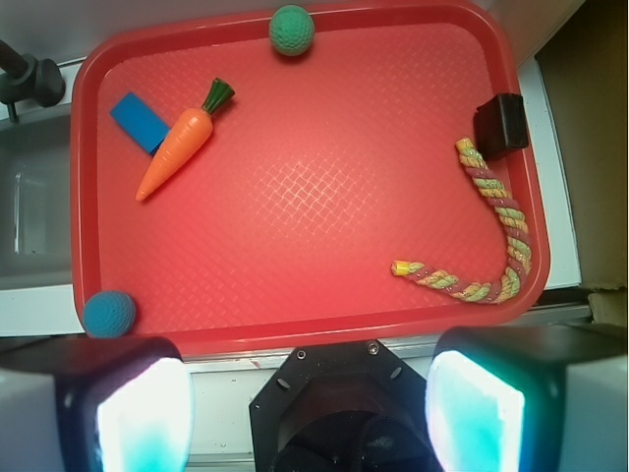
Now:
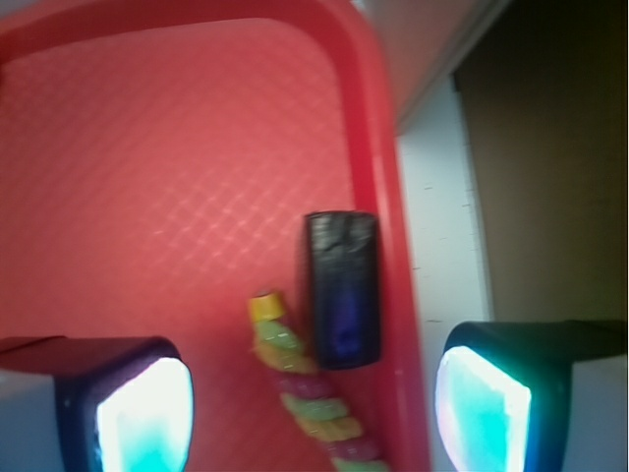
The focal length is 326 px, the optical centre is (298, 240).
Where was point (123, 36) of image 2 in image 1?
[409, 30]
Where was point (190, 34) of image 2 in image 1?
[441, 34]
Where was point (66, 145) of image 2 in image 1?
[382, 76]
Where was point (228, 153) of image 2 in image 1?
[459, 90]
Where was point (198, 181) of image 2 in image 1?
[444, 100]
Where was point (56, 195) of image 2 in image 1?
[377, 97]
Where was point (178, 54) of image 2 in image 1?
[436, 42]
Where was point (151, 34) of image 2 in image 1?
[423, 31]
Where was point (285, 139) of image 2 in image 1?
[485, 87]
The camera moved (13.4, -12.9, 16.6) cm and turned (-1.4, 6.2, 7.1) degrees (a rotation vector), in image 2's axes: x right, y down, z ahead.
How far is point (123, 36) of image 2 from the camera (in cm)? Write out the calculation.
Same point in image 1: (409, 30)
Lens distortion: too large to triangulate
Estimated depth ~ 14.7 cm
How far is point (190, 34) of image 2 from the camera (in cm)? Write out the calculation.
Same point in image 1: (441, 34)
Lens distortion: too large to triangulate
Estimated depth ~ 15.0 cm
